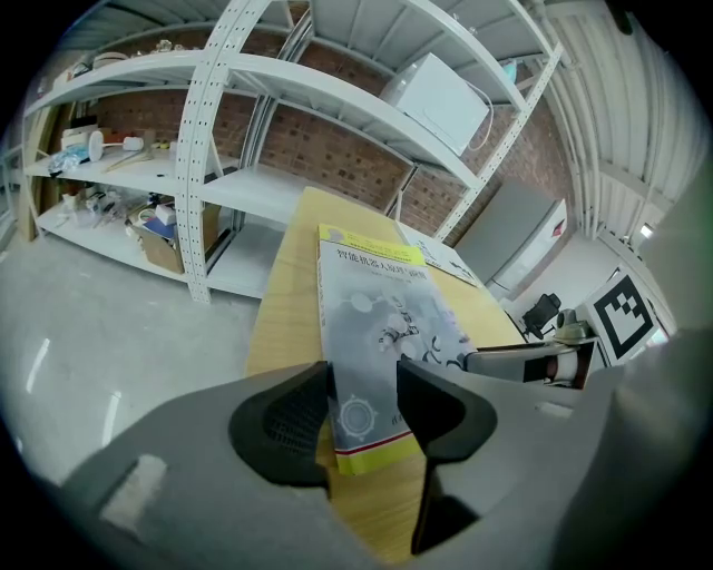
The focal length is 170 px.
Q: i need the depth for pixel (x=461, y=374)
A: About 6.3 cm
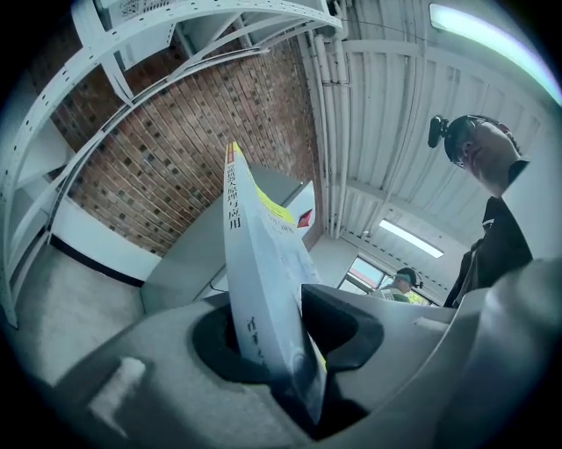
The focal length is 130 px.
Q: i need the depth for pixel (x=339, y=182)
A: About 198.3 cm
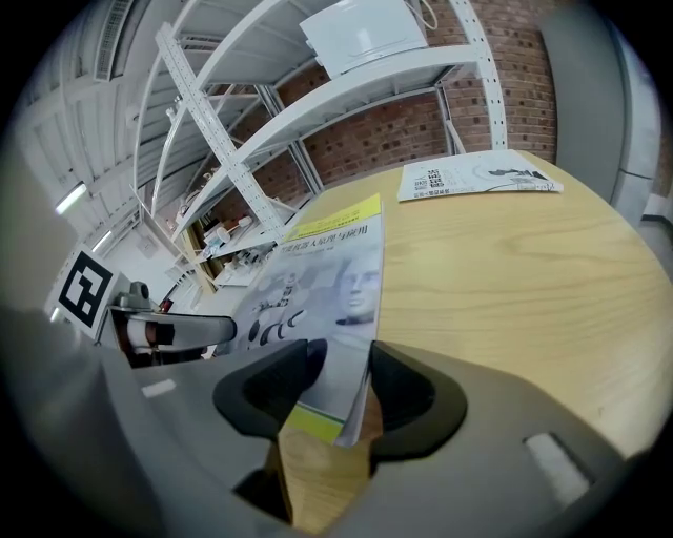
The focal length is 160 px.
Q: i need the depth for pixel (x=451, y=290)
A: About 11.3 cm
